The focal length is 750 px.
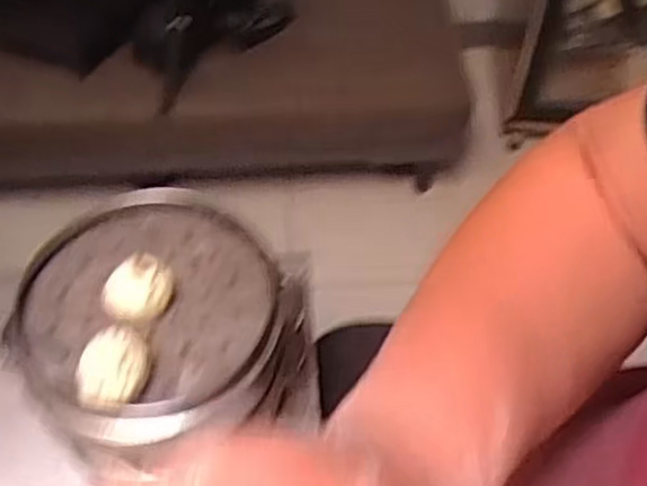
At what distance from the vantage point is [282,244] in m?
1.865

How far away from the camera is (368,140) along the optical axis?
1.562 m

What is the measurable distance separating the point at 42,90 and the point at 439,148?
859 millimetres

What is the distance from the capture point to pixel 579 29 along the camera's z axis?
169.8 cm

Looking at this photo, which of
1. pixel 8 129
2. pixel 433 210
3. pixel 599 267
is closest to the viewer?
pixel 599 267

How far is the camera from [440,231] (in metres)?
1.945

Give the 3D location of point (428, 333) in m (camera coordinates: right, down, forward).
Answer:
(0.043, 0.037, 0.315)

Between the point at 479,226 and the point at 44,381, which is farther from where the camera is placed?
the point at 44,381

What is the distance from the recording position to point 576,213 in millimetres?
320

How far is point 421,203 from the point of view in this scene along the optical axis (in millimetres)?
1881

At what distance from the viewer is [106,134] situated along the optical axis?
155.0 cm

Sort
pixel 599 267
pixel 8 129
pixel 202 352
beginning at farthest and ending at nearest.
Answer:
pixel 8 129 → pixel 202 352 → pixel 599 267

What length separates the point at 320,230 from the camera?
1.880 m

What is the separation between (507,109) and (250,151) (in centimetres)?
63.9

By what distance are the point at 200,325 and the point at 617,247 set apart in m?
0.302

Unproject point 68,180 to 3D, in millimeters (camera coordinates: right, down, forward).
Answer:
(-610, -148, 1777)

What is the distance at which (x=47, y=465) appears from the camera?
612 millimetres

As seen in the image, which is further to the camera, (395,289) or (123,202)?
(395,289)

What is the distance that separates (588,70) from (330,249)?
766 millimetres

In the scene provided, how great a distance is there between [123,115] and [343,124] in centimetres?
44.2

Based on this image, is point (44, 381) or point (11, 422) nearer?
point (44, 381)

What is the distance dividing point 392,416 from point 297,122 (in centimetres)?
127.2

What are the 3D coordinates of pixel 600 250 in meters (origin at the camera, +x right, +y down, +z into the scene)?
(0.116, 0.003, 0.320)
